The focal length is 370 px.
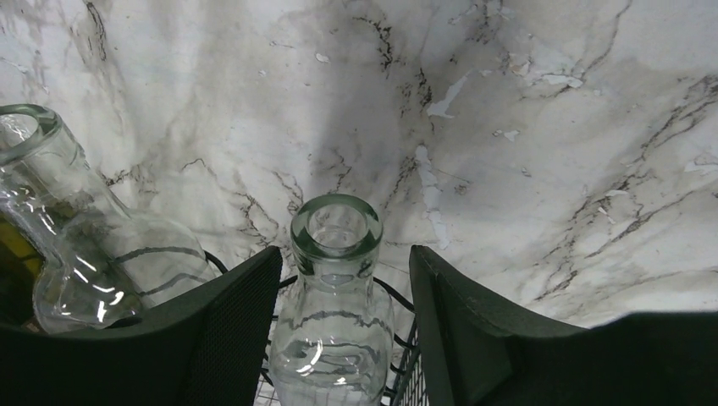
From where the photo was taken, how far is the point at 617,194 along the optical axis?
5.53 inches

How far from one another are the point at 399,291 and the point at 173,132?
14.1cm

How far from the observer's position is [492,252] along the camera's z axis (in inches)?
6.92

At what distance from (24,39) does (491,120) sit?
178 millimetres

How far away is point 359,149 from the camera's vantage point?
0.147 m

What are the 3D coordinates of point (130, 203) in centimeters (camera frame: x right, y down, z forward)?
(-12.8, -0.2, 20.0)

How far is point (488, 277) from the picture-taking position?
0.190m

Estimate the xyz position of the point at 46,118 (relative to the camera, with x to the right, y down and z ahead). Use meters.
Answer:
(-0.095, -0.027, 0.109)

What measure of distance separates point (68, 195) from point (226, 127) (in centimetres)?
6.0

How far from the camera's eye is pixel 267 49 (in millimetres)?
125

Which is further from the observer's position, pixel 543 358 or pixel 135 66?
pixel 135 66

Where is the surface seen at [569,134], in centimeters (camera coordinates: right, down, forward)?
(7.2, -2.5, 12.7)

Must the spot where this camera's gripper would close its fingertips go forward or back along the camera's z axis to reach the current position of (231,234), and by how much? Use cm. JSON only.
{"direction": "forward", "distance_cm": 5.5}

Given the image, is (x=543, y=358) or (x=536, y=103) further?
(x=536, y=103)

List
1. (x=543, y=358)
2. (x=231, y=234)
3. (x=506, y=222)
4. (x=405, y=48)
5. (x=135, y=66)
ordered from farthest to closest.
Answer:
(x=231, y=234) → (x=506, y=222) → (x=135, y=66) → (x=405, y=48) → (x=543, y=358)

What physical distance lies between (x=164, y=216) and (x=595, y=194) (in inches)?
8.20

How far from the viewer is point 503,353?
57 millimetres

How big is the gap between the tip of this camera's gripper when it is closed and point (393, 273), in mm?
59

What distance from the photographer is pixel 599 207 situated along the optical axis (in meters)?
0.146

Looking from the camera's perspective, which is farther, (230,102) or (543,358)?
(230,102)

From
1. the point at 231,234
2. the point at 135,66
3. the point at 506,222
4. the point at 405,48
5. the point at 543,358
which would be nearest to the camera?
the point at 543,358

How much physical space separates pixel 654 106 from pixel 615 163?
0.023 metres

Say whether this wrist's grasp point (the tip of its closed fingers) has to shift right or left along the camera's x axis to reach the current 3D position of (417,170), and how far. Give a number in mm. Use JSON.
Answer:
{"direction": "right", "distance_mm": 30}

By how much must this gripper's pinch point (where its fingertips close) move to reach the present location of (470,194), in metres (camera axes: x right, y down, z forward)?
(0.052, -0.024, 0.004)

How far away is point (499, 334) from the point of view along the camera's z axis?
0.202 ft

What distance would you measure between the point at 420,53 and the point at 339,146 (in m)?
0.049

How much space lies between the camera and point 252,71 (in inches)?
5.18
